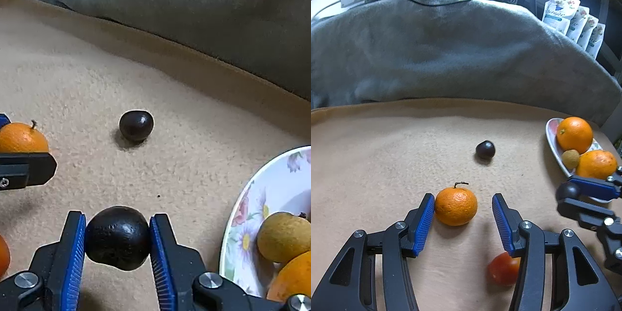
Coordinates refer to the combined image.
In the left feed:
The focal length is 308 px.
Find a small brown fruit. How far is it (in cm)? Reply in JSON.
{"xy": [286, 236], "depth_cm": 12.9}
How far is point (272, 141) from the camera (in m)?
0.212
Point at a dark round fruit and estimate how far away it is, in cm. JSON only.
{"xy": [118, 237], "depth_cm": 11.3}
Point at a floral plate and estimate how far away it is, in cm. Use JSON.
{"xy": [270, 173], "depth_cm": 16.3}
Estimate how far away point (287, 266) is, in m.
0.116
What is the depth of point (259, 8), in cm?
19.0
